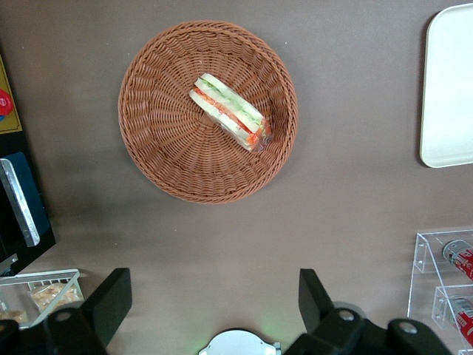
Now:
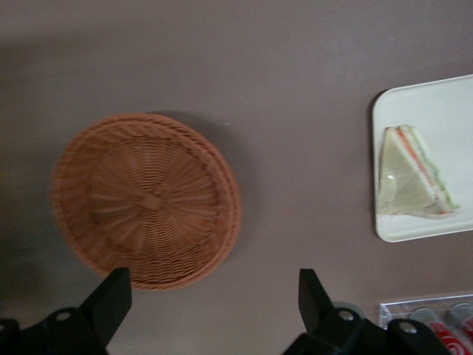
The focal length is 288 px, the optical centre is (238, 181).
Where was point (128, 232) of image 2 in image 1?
[183, 149]
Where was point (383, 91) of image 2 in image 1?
[439, 11]
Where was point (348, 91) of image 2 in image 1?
[405, 11]
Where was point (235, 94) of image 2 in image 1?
[296, 12]
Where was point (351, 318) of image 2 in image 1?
on the gripper
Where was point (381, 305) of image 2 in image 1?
[418, 234]
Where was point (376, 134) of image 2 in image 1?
[428, 56]
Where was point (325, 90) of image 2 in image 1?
[382, 10]
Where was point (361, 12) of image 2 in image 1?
out of view
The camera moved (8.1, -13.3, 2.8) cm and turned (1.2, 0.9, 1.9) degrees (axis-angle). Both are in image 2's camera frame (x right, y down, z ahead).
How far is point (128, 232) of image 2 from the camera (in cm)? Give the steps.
Match in image 1: (183, 149)
Lens distortion: small
Without the rotation = (183, 149) rotated by (-1.2, -0.9, -1.9) degrees = (177, 157)
Disparity in y = 157 - 232 = -75 px
Pixels from centre = 157 - 181 = -24 px
Depth = (focal length * move down - pixels from centre * move ahead) / disparity = (288 * (-13.3) - (-24) * 2.8) / (-75) = (-3830.4 - (-67.2)) / (-75) = -3763.2 / (-75) = 50.2 cm
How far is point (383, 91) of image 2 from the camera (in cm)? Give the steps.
Match in image 1: (439, 11)
Lens distortion: small
Without the rotation = (439, 11) rotated by (-1.2, -0.9, -1.9) degrees = (424, 14)
Disparity in y = 14 - 91 = -77 px
Pixels from centre = 14 - 181 = -167 px
Depth = (focal length * move down - pixels from centre * move ahead) / disparity = (288 * (-13.3) - (-167) * 2.8) / (-77) = (-3830.4 - (-467.6)) / (-77) = -3362.8 / (-77) = 43.7 cm
